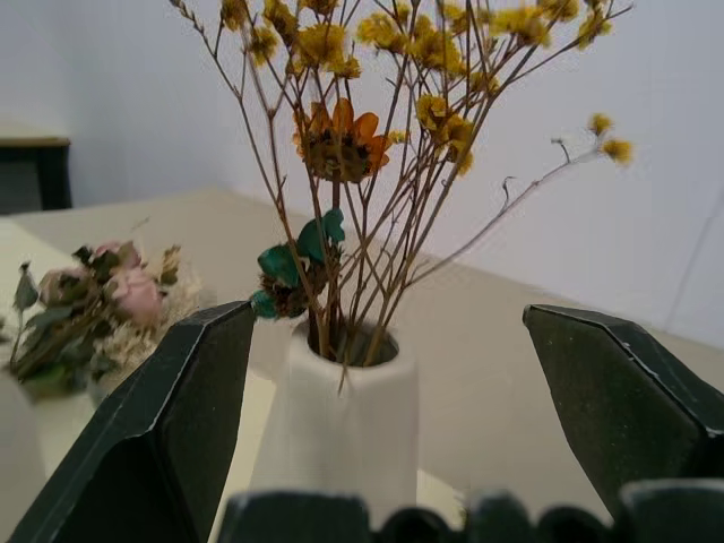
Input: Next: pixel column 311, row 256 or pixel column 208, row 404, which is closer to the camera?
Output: pixel column 208, row 404
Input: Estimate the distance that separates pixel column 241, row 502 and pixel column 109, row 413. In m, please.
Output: 0.025 m
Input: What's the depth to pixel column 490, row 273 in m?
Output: 0.629 m
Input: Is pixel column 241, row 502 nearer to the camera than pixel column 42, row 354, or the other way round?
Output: pixel column 241, row 502
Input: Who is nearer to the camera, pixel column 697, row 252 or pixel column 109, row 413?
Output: pixel column 109, row 413
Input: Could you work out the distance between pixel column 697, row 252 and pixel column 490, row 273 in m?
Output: 0.237 m
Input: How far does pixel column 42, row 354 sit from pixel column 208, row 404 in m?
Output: 0.317 m
